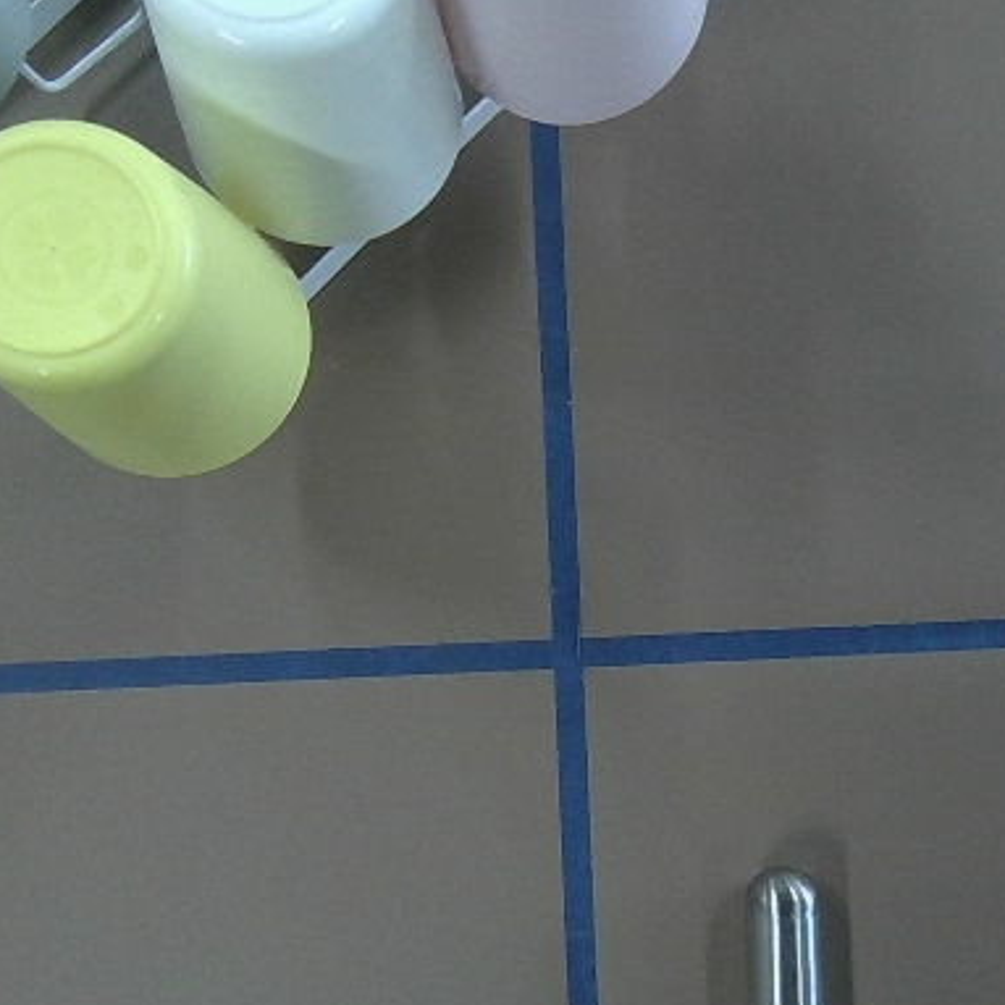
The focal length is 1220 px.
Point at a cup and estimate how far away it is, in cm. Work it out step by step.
Position in the image: (106, 292)
Edges: (29, 404), (201, 189)
Size in the image = √((201 - 29)² + (404 - 189)²) = 275 px
Physical size ≈ 5.9 cm
Distance from the camera = focal length × physical size / size in the image = 1220 × 5.9 / 275 = 26.2 cm
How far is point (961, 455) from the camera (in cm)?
40.6
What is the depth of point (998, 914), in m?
0.40
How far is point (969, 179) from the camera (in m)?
0.41
